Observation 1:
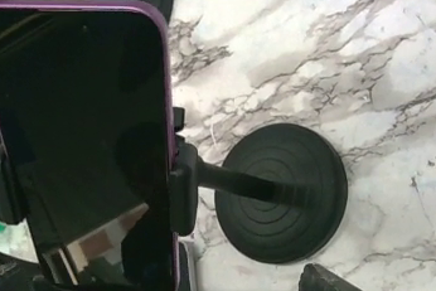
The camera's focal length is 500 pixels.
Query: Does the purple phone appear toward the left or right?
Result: left
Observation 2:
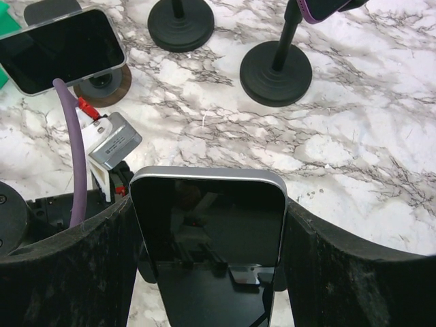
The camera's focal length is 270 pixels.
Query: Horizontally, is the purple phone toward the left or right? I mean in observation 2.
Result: right
